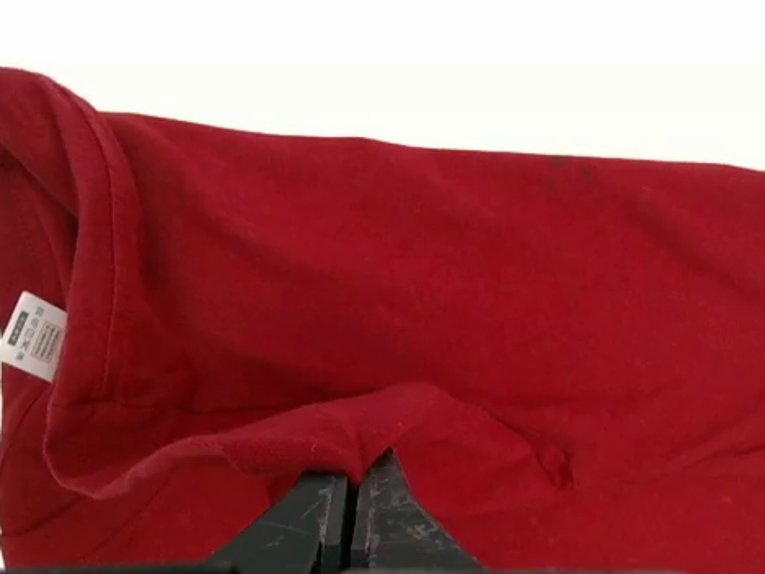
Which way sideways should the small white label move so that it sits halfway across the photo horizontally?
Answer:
right
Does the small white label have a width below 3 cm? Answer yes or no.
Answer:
yes
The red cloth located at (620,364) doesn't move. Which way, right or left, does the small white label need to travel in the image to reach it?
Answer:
right
